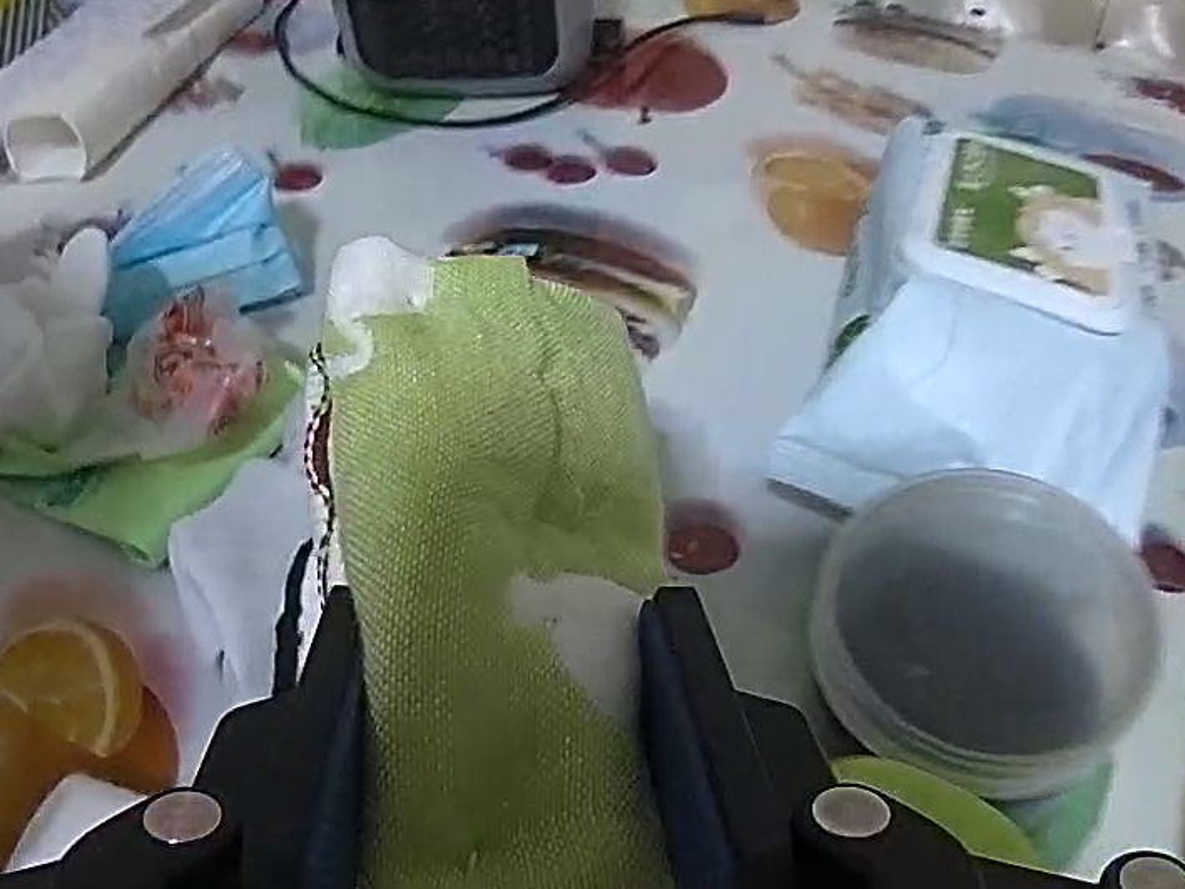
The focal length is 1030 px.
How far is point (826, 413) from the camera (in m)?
0.238
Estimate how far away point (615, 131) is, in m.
0.434
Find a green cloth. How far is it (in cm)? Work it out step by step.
Pixel: (493, 441)
Edge pixels: (358, 615), (635, 601)
Apparent size = sqrt((635 - 358)^2 + (615 - 601)^2) = 277 px
Real size ≈ 3.1 cm
Depth = focal length * real size / apparent size = 1030 * 3.1 / 277 = 11.5 cm
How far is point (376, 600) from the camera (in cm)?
10.7
